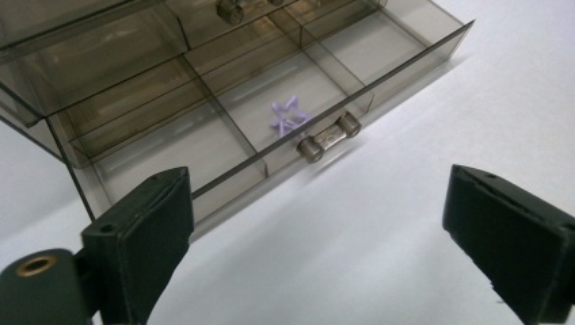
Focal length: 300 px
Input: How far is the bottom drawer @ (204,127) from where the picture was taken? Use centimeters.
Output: Roughly 17 cm from the viewpoint.
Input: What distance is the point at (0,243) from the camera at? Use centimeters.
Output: Around 14 cm.
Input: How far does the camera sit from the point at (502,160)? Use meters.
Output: About 0.16 m.
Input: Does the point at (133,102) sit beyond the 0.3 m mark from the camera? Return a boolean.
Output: False
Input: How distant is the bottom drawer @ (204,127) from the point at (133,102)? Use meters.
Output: 0.04 m or so.
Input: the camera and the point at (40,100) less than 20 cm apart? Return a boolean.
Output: True
